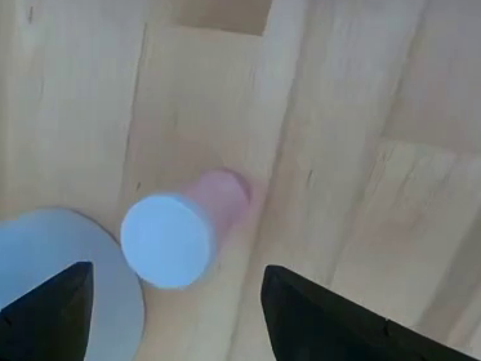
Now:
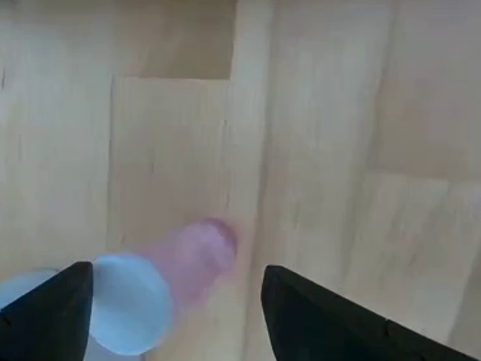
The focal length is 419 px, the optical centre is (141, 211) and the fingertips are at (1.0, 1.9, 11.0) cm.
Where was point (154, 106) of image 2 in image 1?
[184, 56]
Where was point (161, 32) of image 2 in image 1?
out of view
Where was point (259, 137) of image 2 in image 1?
[285, 95]
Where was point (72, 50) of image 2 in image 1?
out of view
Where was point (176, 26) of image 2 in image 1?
out of view
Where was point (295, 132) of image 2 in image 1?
[320, 93]
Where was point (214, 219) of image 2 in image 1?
[232, 170]
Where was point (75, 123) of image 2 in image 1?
[101, 65]
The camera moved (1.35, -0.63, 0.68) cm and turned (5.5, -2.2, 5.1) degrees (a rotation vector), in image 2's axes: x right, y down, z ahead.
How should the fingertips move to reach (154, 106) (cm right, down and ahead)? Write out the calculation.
Same point in image 1: (184, 56)
Lens distortion: small
Corrected for the turn = (184, 56) rotated by (-5.5, 2.2, -5.1) degrees = (187, 96)
Disparity in x = 187 - 154 = 33 px
Pixels from centre = 187 - 141 = 46 px
Depth = (focal length · move right - pixels from centre · move ahead) / disparity = (419 · 1.35 - 46 · 0.68) / 33 = (565.65 - 31.28) / 33 = 534.37 / 33 = 16.2 cm
Right of the camera = (x - centre x) · depth / focal length = (154 - 141) · 16.2 / 419 = 0.5 cm
Down from the camera = (y - centre y) · depth / focal length = (106 - 211) · 16.2 / 419 = -4.1 cm
Offset = (right, down, depth) - fingertips = (0.5, -4.1, 16.2) - (1.0, 1.9, 11.0) = (-0.5, -6.0, 5.2) cm
Would closing now pinch that exact spot? no
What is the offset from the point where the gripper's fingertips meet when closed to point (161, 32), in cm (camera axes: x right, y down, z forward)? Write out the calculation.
Same point in image 1: out of view, so can't triangulate
Depth by eye ≈ 15.2 cm
Right of the camera = (x - centre x) · depth / focal length = (161 - 141) · 15.2 / 419 = 0.7 cm
Down from the camera = (y - centre y) · depth / focal length = (32 - 211) · 15.2 / 419 = -6.5 cm
Offset = (right, down, depth) - fingertips = (0.7, -6.5, 15.2) - (1.0, 1.9, 11.0) = (-0.3, -8.4, 4.2) cm
Would closing now pinch that exact spot? no
